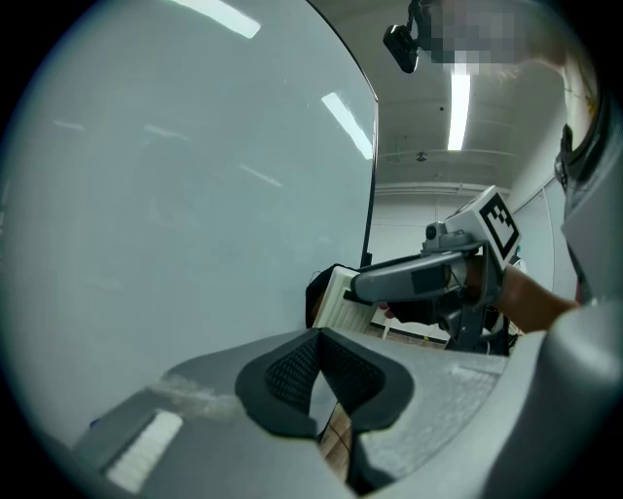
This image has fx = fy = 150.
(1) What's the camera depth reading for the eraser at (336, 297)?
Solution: 5.2 inches
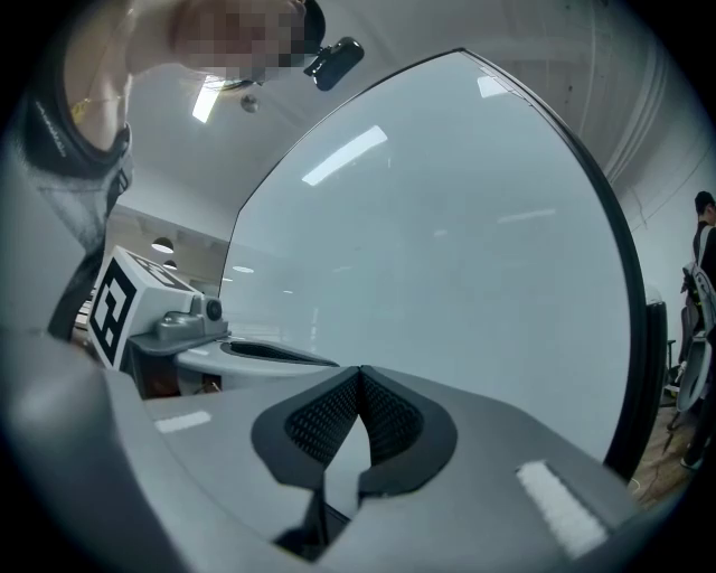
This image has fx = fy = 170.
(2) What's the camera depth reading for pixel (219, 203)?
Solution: 72.3 inches
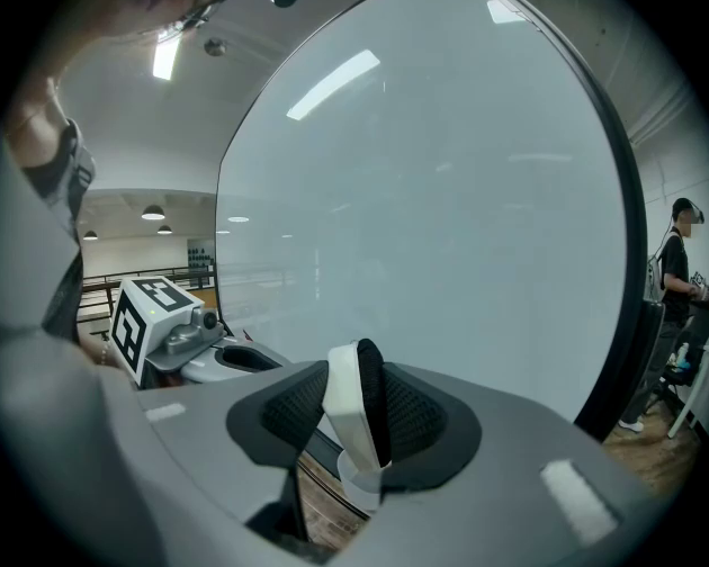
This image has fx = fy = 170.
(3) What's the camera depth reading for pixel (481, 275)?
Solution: 3.9 inches
